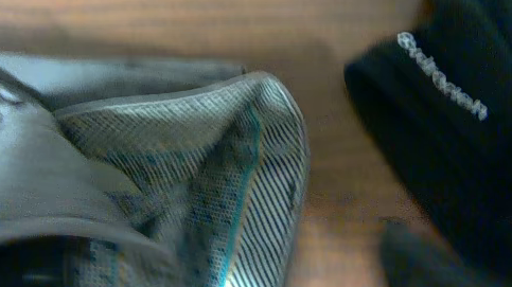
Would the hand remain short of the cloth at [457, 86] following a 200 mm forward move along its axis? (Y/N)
N

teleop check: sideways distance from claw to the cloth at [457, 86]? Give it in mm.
105 mm right to line up with the cloth at [457, 86].

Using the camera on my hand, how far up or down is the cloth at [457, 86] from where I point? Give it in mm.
Shift 20 mm up to line up.

